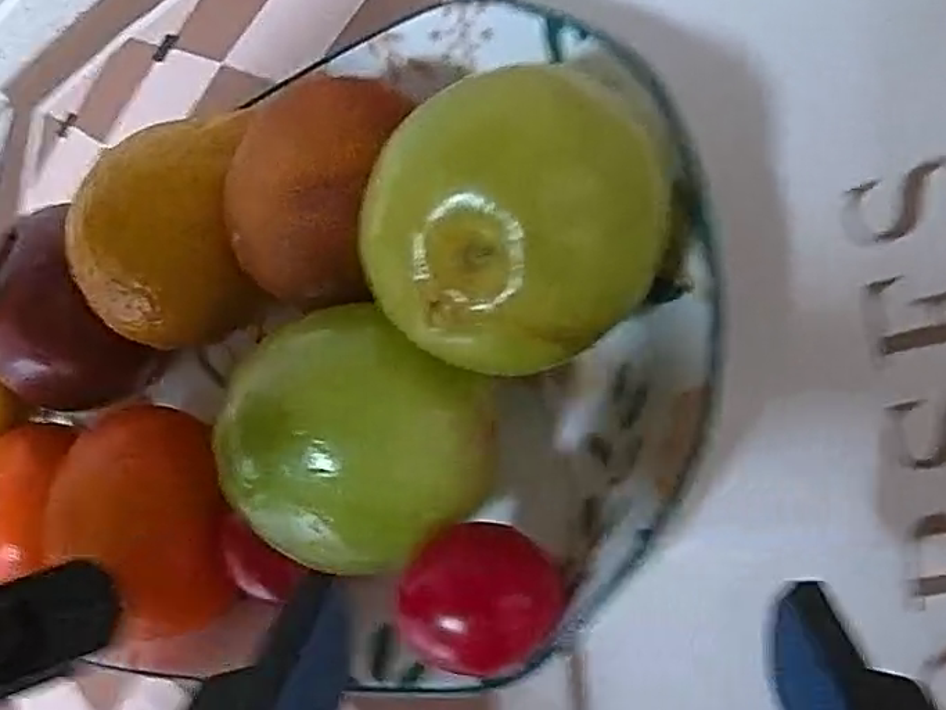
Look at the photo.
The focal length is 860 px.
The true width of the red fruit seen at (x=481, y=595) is 2.7 centimetres.
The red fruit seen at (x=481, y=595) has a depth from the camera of 14.3 centimetres.
